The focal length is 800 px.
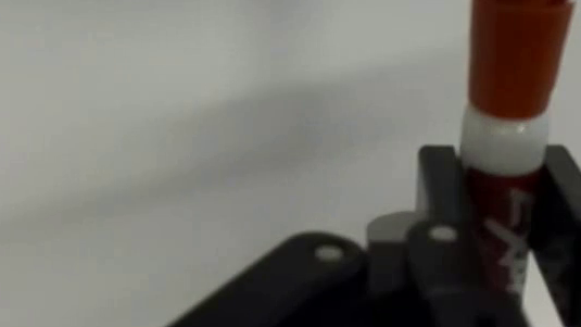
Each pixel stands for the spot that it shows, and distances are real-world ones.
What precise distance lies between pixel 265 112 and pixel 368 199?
62 mm

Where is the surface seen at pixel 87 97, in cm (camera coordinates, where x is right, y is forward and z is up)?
(-5.6, 22.6, 1.9)

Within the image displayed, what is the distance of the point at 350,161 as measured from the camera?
0.923ft

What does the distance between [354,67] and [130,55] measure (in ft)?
0.25

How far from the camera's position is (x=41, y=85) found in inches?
8.63

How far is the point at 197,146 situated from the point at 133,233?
0.03 metres

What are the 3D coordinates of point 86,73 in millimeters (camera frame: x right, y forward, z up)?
(-56, 223, 25)

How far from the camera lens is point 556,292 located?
148 millimetres

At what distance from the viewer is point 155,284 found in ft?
0.89

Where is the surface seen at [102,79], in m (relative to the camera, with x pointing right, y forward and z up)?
(-0.052, 0.226, 0.024)

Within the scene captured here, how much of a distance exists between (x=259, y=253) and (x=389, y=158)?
58mm

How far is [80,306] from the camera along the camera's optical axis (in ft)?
0.86

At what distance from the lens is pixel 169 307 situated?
27.8 cm

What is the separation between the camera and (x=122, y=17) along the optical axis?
0.719 feet

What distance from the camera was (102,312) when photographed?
26.6 cm

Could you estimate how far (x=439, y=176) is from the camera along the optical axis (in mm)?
150
